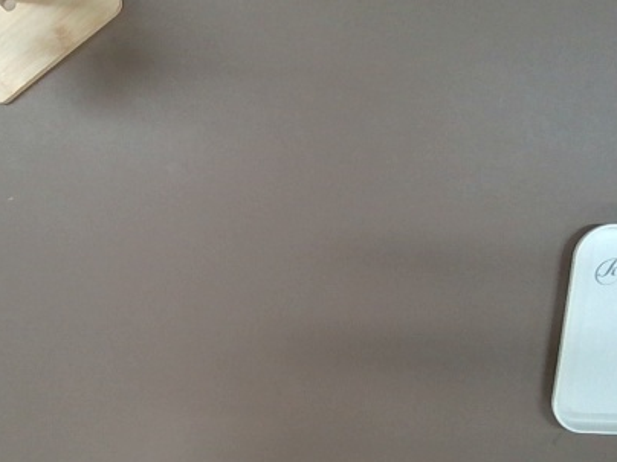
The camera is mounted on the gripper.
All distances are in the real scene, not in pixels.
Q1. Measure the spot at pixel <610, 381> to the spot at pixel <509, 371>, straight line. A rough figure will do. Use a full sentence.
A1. Measured point to point, the spot at pixel <610, 381> and the spot at pixel <509, 371> are 4 in apart.

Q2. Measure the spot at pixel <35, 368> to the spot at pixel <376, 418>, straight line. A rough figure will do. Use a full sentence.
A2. Measured point to point, the spot at pixel <35, 368> and the spot at pixel <376, 418> are 14 in apart.

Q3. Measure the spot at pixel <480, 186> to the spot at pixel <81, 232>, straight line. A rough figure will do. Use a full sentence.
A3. Measured point to point, the spot at pixel <480, 186> and the spot at pixel <81, 232> are 16 in apart.

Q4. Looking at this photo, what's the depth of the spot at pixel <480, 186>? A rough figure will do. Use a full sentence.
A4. From the lens, the spot at pixel <480, 186> is about 24 in away.

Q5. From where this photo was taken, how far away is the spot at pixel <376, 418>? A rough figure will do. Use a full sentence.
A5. In camera coordinates, the spot at pixel <376, 418> has a depth of 25 in.

